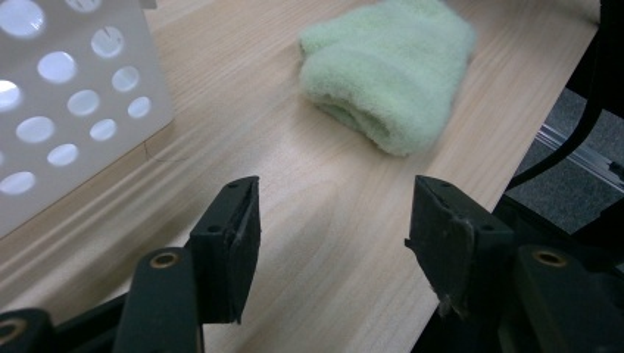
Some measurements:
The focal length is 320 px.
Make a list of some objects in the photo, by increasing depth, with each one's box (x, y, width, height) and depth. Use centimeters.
- white perforated basket: [0, 0, 172, 237]; 9.6 cm
- light green towel: [300, 0, 175, 156]; 14.5 cm

